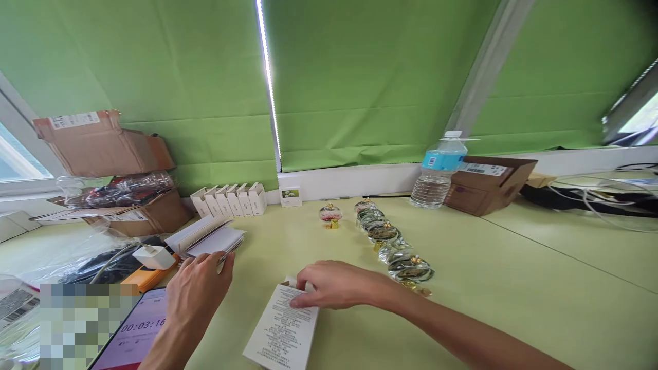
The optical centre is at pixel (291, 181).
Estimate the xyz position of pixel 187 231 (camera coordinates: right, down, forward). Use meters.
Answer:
(-0.254, 0.161, 0.391)

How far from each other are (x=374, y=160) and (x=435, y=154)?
0.245 meters

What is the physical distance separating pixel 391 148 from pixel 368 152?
9.7cm

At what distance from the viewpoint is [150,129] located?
0.530 metres

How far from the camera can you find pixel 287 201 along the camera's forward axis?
59.7 centimetres

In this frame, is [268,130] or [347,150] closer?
[268,130]

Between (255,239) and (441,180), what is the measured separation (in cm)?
61.0

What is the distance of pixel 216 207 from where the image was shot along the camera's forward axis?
0.541m

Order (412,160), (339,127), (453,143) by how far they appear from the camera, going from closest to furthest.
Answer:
(453,143) → (339,127) → (412,160)

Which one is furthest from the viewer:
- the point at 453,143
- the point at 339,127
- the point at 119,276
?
the point at 339,127

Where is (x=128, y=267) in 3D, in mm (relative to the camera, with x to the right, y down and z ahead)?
(-377, 261, 371)

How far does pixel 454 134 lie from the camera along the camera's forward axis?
43.3 centimetres

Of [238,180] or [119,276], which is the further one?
[238,180]

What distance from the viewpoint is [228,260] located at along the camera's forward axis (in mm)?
298

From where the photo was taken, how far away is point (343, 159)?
0.658 m

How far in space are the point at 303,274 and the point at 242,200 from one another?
0.355 meters

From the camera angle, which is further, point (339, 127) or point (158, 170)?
point (339, 127)

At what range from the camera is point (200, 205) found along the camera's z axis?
1.719 feet

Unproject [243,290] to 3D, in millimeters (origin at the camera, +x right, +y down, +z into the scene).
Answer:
(-96, 280, 313)

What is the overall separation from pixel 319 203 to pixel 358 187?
0.578 ft

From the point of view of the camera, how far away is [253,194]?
0.536 m

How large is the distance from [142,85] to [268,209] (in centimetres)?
63.3

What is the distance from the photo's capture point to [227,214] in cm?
55.8
